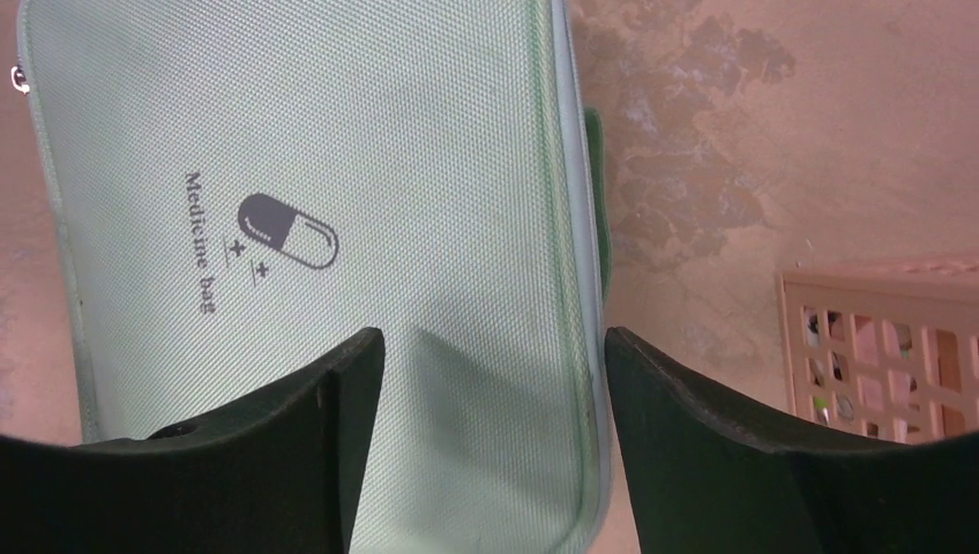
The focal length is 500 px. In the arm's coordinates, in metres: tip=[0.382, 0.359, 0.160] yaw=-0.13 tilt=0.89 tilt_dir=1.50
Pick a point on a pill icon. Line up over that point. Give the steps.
Pill icon: pixel (285, 231)
Where the gripper would land: (496, 332)
Offset right in the image ≈ -0.077 m
Offset up in the image ≈ 0.034 m
Image right, in the arm's axes = (cos(yaw), sin(yaw)) = (cos(-0.13), sin(-0.13)) = (0.992, -0.130)
Image up, in the arm's axes = (-sin(yaw), cos(yaw)) = (0.130, 0.992)
Move = offset right × image right + offset up × image up = -0.077 × (0.992, -0.130) + 0.034 × (0.130, 0.992) = (-0.072, 0.044) m
Target = tip + move = (0.382, 0.359) + (-0.072, 0.044) = (0.310, 0.403) m
Distance to move = √((-0.072)² + 0.044²) = 0.084 m
Lined up before moving (within 0.02 m)? 0.084 ≥ 0.02, so no
